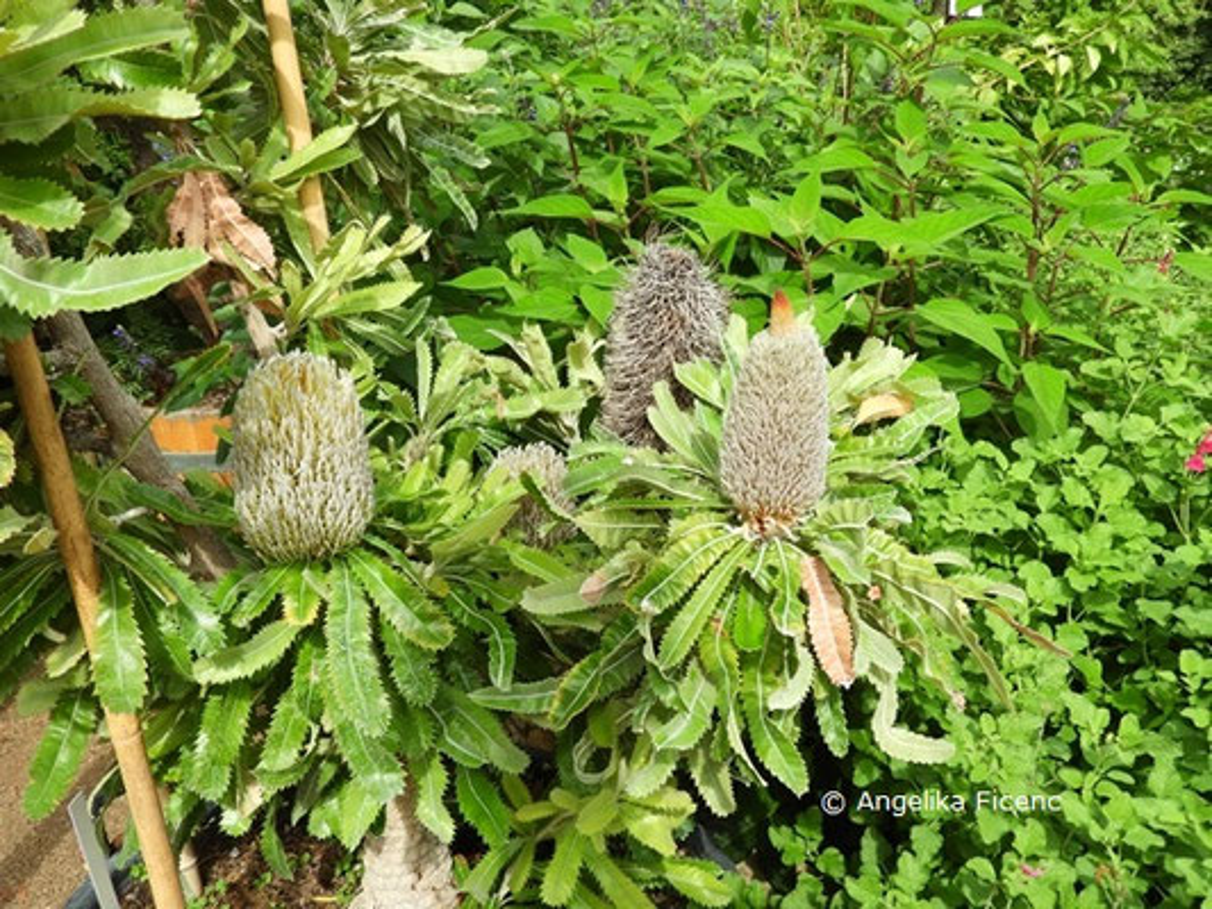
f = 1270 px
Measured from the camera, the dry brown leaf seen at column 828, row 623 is 73 cm away.
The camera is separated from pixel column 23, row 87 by 56 cm.
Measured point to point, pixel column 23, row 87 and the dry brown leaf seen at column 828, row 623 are 49 cm apart.
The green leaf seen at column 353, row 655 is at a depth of 73 cm.
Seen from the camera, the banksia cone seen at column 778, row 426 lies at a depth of 74 cm.
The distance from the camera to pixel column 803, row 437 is 75 cm.
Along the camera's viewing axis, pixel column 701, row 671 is 77 cm out.
